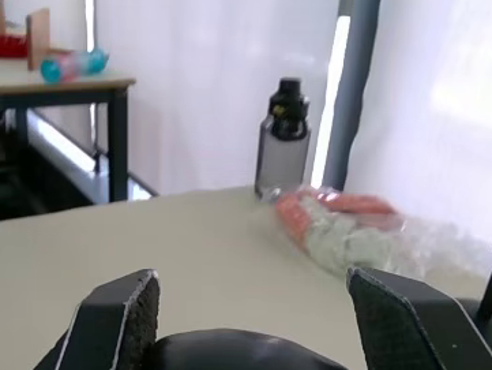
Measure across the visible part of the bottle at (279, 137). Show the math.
Physical size ~ 8.2 cm
Edges: (261, 136), (308, 141)
Size in pixels = sqrt((308 - 261)**2 + (141 - 136)**2) = 47 px
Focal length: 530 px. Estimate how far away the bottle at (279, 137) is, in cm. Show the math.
Depth = focal length * physical size / size in pixels = 530 * 8.2 / 47 = 92.5 cm
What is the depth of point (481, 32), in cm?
84.8
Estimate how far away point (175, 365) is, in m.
0.078
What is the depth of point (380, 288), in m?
0.084
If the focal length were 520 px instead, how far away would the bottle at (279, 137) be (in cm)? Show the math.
Depth = focal length * physical size / size in pixels = 520 * 8.2 / 47 = 90.7 cm
